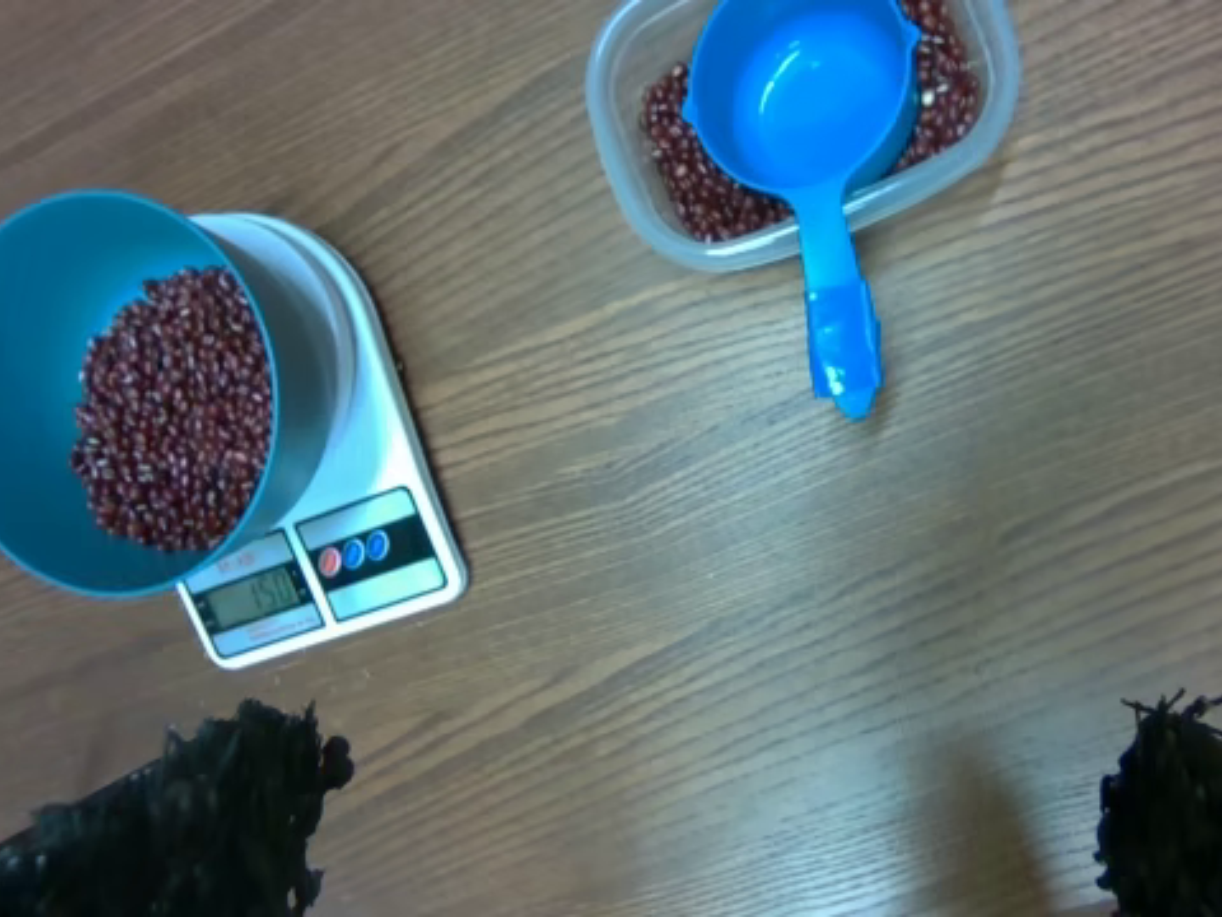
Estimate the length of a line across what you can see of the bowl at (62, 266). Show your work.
True size ≈ 16.3 cm
Opposite edges: (18, 564), (218, 242)
Apparent size = √((218 − 18)² + (564 − 242)²) = 379 px
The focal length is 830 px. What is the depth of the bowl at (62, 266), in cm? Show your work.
Depth = focal length × true size ÷ apparent size = 830 × 16.3 ÷ 379 = 35.7 cm
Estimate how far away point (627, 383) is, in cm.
40.6
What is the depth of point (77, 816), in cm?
6.5
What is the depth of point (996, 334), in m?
0.38
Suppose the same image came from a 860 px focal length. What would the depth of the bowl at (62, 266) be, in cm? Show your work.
Depth = focal length × true size ÷ apparent size = 860 × 16.3 ÷ 379 = 37.0 cm
